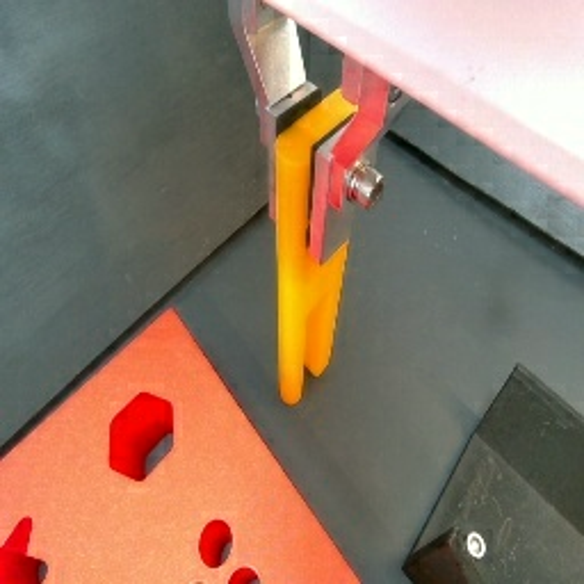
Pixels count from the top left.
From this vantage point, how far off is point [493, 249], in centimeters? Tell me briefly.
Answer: From where the picture was taken, point [493, 249] is about 29 centimeters away.
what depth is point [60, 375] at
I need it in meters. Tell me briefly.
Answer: Point [60, 375] is at a depth of 0.24 meters.
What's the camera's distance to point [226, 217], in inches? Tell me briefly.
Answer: In camera coordinates, point [226, 217] has a depth of 12 inches.
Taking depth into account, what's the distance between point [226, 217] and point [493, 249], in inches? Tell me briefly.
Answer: As the crow flies, point [226, 217] to point [493, 249] is 9 inches.
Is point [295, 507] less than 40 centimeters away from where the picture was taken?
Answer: yes
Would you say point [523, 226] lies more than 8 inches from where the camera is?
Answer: yes
